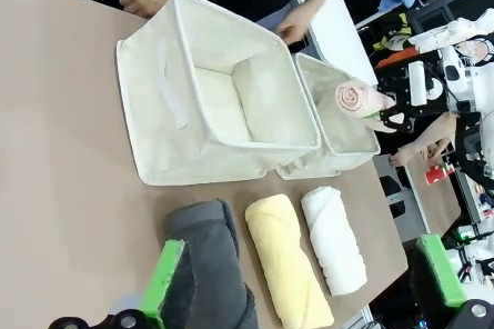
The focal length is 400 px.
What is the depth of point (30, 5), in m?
0.41
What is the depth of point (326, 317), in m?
0.57
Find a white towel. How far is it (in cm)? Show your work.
Location: (332, 236)
Endpoints: (316, 189), (351, 292)
Span in the image = sqrt((351 - 316)^2 + (292 - 189)^2) = 109 px
Real span: about 21.3 cm
Distance = focal length * real span / span in the image = 400 * 21.3 / 109 = 78.2 cm
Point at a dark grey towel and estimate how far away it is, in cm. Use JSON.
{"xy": [223, 327], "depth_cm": 41.8}
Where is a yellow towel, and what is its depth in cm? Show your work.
Location: (302, 307)
Endpoints: (264, 273), (306, 258)
Span in the image = sqrt((306 - 264)^2 + (273 - 258)^2) = 45 px
Real span: about 6.8 cm
Distance = focal length * real span / span in the image = 400 * 6.8 / 45 = 60.4 cm
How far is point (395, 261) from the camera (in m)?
1.10
